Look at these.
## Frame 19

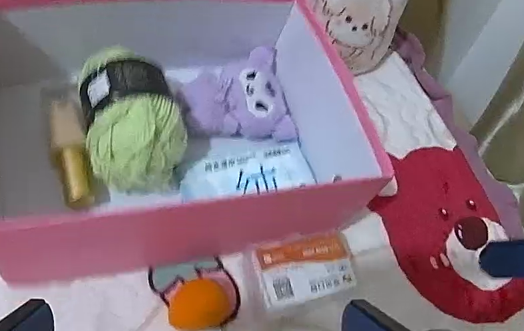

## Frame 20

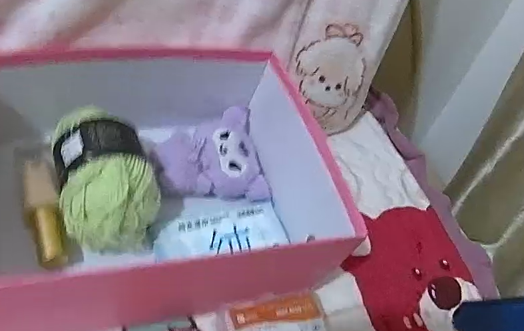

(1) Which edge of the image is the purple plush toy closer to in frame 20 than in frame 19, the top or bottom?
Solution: bottom
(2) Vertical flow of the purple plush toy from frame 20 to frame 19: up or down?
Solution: up
